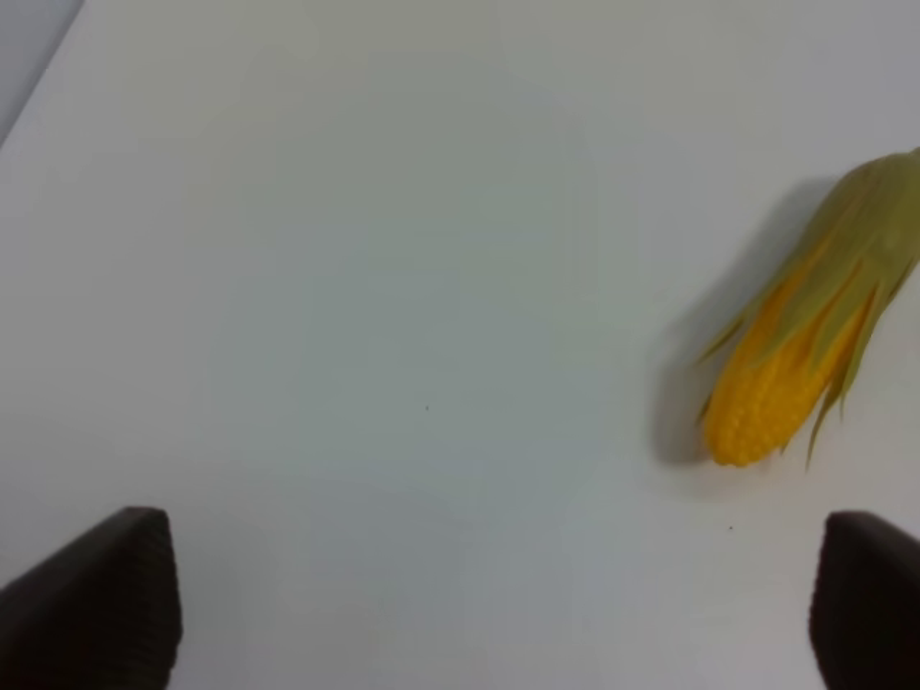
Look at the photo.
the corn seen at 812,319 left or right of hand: Right.
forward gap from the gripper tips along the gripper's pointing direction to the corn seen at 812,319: 23 cm.
